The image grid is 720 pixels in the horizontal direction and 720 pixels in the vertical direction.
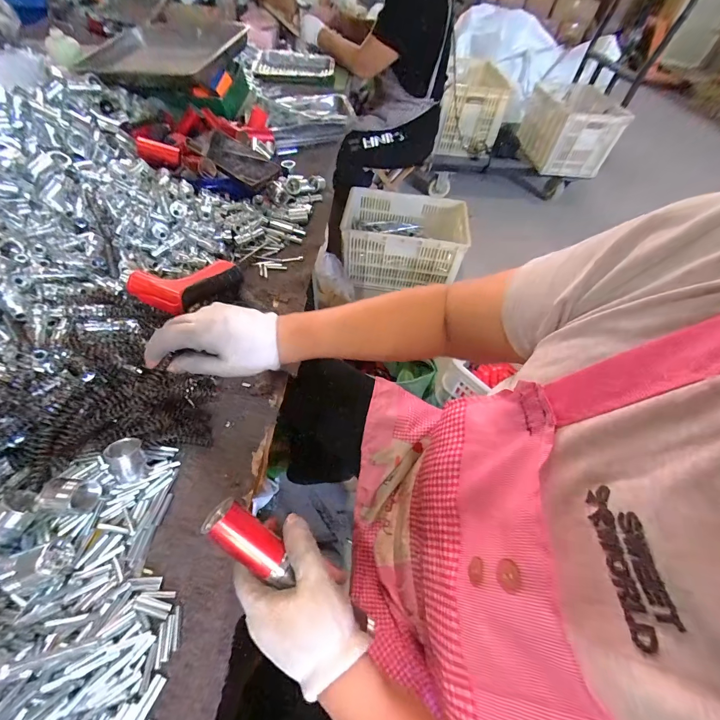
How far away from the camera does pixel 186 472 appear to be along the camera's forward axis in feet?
1.076

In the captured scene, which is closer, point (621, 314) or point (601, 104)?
point (621, 314)

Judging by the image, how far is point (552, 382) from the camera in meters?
0.213

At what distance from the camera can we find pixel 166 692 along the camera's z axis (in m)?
0.236

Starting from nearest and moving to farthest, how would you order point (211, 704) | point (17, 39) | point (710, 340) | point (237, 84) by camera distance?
point (710, 340), point (211, 704), point (237, 84), point (17, 39)

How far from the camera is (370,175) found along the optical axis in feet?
4.994

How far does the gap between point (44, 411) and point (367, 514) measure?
16.76 inches

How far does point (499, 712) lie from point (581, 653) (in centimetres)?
6.5

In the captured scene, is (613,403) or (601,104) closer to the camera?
(613,403)

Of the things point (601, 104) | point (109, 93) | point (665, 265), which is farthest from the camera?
point (601, 104)

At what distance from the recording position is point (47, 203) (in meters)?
0.450

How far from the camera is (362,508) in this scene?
20.37 inches

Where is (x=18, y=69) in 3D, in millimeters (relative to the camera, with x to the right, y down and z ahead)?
(-750, -639, 707)

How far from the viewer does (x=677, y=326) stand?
17.4 cm

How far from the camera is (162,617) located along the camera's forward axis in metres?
0.259

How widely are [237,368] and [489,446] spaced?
9.21 inches

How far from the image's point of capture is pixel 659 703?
137 mm

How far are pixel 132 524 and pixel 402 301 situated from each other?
1.138 feet

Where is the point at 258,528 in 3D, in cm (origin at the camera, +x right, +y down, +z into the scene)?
(-8.0, 13.3, 25.4)

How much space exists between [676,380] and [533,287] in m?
0.135

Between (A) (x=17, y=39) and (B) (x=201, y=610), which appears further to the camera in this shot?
(A) (x=17, y=39)

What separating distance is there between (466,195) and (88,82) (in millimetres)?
1720

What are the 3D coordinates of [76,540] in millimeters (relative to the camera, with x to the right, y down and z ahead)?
(-247, 157, 280)
